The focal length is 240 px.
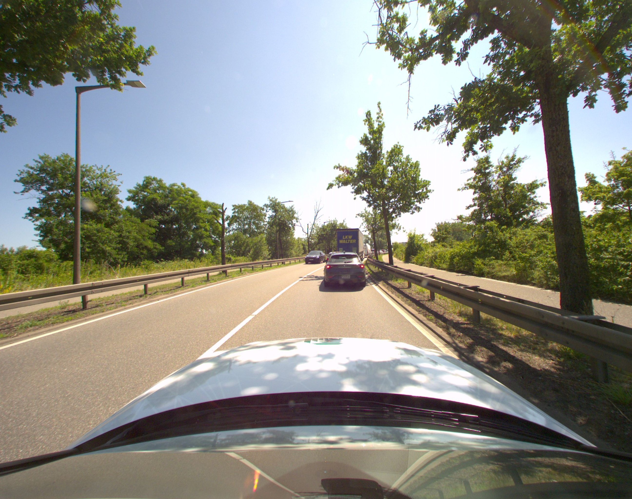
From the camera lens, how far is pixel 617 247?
555 cm

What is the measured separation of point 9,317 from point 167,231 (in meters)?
24.8

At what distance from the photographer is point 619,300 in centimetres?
515

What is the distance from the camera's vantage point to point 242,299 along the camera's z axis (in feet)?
24.3

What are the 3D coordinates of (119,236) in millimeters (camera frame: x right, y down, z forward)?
(-18138, -1041, 21356)

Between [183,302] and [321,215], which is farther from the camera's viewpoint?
[321,215]

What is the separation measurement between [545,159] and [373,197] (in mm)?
12512

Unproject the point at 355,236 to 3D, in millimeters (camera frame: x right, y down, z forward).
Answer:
(3996, -1253, 26686)

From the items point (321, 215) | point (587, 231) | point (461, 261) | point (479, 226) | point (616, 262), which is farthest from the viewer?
point (321, 215)

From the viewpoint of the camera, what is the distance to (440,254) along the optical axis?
49.3 feet

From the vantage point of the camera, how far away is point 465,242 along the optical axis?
1302 centimetres

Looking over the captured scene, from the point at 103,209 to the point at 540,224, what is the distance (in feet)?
98.8

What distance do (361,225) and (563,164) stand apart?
874 inches

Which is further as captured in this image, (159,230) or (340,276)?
(159,230)

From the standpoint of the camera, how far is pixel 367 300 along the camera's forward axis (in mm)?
7066

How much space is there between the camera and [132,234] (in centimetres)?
2161

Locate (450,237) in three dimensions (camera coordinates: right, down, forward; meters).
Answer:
(14.79, -1.22, 26.85)

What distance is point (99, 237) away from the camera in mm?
18656

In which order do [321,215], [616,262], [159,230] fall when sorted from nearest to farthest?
[616,262] → [159,230] → [321,215]

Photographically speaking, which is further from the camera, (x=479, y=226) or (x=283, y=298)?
(x=479, y=226)

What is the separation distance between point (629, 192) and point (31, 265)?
85.1ft

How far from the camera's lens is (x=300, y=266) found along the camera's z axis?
79.4 ft

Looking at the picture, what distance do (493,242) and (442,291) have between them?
28.6ft
